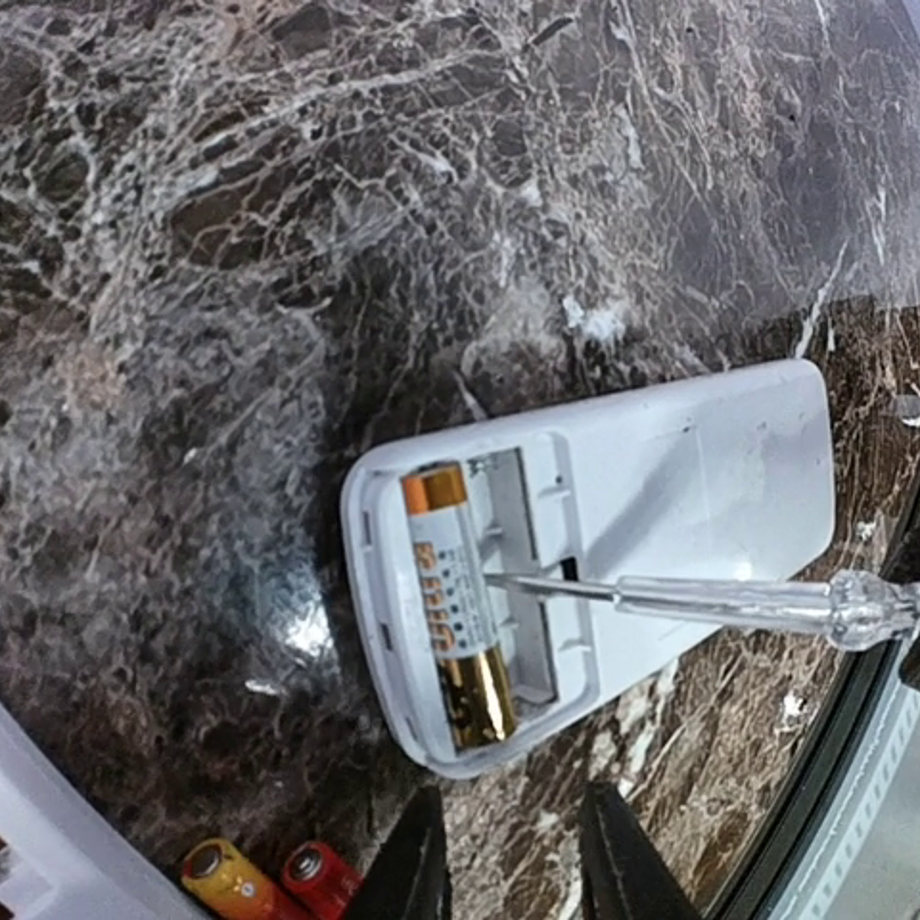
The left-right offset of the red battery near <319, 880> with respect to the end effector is 31 mm to the left.
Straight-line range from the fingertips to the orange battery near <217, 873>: 47 mm.
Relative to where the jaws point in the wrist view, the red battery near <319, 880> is 9 mm down.
